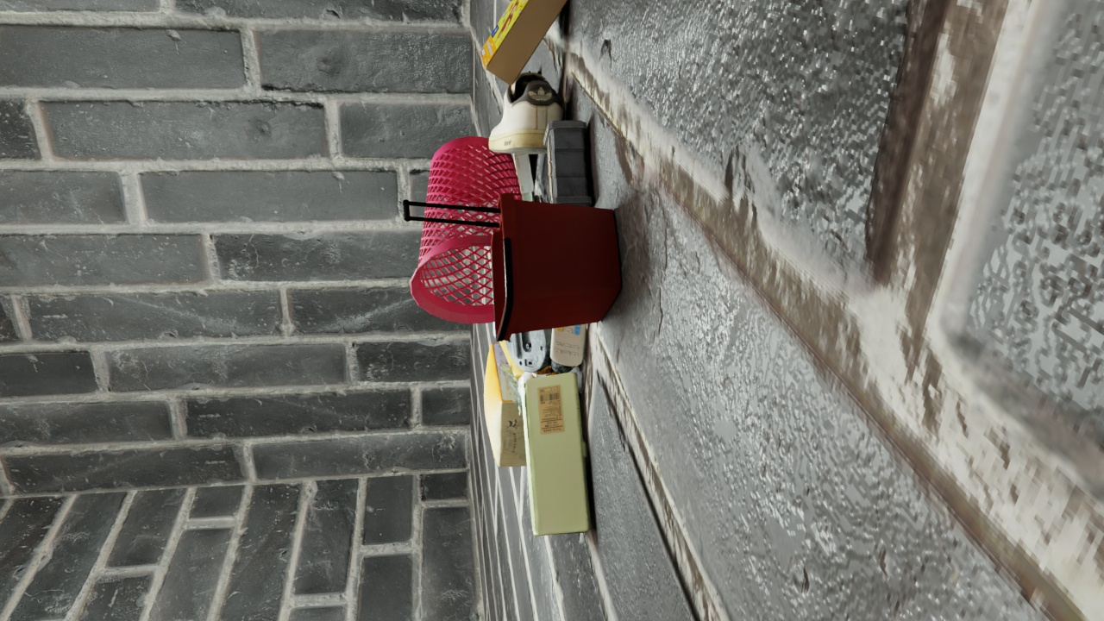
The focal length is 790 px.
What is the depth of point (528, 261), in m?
0.721
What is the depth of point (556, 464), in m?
0.908
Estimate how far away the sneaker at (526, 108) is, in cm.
105.2
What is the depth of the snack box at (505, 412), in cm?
144.0
